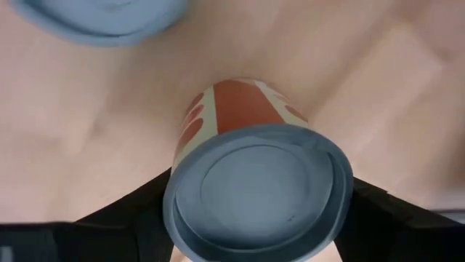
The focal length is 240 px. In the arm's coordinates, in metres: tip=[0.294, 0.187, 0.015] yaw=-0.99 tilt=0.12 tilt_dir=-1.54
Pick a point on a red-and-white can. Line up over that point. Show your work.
Red-and-white can: at (258, 183)
Spot straight below the gripper: (254, 172)
Offset right in the image ~ -0.004 m
Offset up in the image ~ 0.011 m, after correcting for the viewing angle (in raw pixels, the point is below the landing spot)
Image right, in the arm's axes = (cos(yaw), sin(yaw)) = (cos(-0.99), sin(-0.99)) = (0.549, -0.836)
Image up, in the arm's axes = (-sin(yaw), cos(yaw)) = (0.836, 0.549)
Move = offset right * image right + offset up * image up = -0.004 * (0.549, -0.836) + 0.011 * (0.836, 0.549) = (0.007, 0.009) m
Target = tip + move = (0.294, 0.187) + (0.007, 0.009) = (0.301, 0.196) m
Distance to move = sqrt(0.007**2 + 0.009**2) = 0.011 m
Lined up before the move (within 0.02 m)? 0.011 < 0.02, so yes
